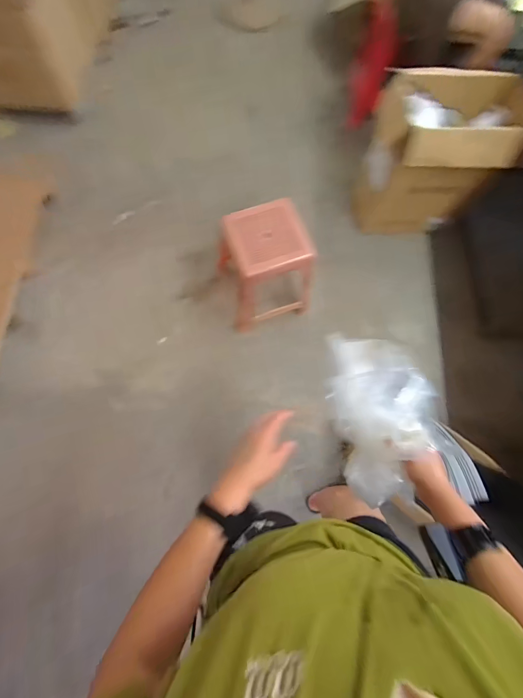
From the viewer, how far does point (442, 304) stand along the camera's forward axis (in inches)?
66.73

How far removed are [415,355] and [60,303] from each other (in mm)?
1648

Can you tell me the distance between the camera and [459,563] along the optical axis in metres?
0.430

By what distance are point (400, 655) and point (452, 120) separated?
1.594m

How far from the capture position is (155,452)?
59.92 inches

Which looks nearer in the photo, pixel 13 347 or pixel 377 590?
pixel 377 590

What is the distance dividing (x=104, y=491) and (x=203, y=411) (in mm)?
534

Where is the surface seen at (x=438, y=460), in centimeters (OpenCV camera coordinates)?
(30.1, 18.9, 55.0)

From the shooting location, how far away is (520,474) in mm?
1169

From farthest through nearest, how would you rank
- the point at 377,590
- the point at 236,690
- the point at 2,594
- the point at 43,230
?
1. the point at 43,230
2. the point at 2,594
3. the point at 377,590
4. the point at 236,690

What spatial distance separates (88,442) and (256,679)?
139.0 cm

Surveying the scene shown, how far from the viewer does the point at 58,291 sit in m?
1.453

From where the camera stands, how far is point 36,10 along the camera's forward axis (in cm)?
145.0

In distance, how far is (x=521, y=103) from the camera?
118.4 centimetres

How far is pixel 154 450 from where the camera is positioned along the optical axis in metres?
1.520

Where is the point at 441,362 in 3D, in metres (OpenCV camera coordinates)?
(0.848, 0.063, 1.517)

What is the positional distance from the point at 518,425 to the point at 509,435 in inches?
2.50

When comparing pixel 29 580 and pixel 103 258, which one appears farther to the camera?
pixel 103 258

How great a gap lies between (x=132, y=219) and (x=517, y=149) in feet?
5.364

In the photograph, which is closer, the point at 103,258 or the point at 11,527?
the point at 11,527

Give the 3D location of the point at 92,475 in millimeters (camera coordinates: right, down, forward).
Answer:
(-709, 530, 1355)

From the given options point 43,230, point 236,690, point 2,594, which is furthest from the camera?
point 43,230

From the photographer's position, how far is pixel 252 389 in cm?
164.9
